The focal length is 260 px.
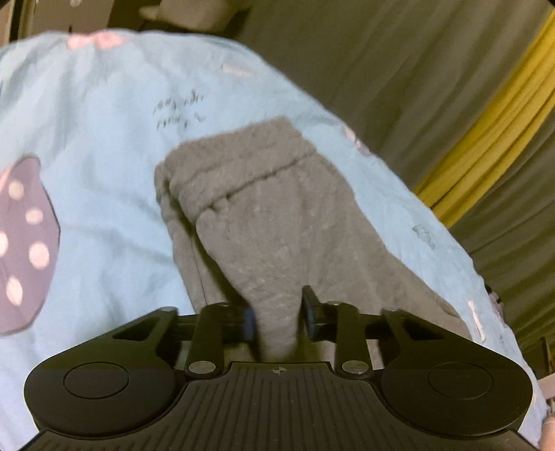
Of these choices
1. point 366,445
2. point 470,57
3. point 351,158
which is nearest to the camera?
point 366,445

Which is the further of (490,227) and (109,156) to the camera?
(490,227)

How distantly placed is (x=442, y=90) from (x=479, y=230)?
0.649 m

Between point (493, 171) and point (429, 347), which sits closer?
point (429, 347)

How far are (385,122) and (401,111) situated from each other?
0.303 feet

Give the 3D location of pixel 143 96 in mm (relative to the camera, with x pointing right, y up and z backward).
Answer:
(-139, 133, -210)

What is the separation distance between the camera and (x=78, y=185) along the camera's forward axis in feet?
0.442

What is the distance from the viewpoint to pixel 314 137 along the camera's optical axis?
37.0 centimetres

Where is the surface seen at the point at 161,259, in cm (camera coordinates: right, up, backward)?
(-7.4, -1.8, -14.7)

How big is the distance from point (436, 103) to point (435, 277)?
873 millimetres

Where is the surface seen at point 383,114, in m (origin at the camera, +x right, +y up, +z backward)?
(0.441, 0.498, -0.986)

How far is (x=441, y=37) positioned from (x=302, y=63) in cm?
67.2

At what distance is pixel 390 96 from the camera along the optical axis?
93.7 centimetres

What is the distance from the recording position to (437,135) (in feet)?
2.905

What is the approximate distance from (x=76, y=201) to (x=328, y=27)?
1.246 metres

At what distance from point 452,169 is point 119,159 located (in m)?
1.108

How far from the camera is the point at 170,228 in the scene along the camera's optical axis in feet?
0.519

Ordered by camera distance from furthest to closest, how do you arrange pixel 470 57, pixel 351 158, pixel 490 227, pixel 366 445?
pixel 490 227 → pixel 470 57 → pixel 351 158 → pixel 366 445

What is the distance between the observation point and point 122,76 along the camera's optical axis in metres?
0.212

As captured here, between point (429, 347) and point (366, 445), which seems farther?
point (429, 347)

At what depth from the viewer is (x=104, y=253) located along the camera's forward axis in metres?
0.126

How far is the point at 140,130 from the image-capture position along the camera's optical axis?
19.0cm

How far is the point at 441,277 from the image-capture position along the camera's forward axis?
0.356m
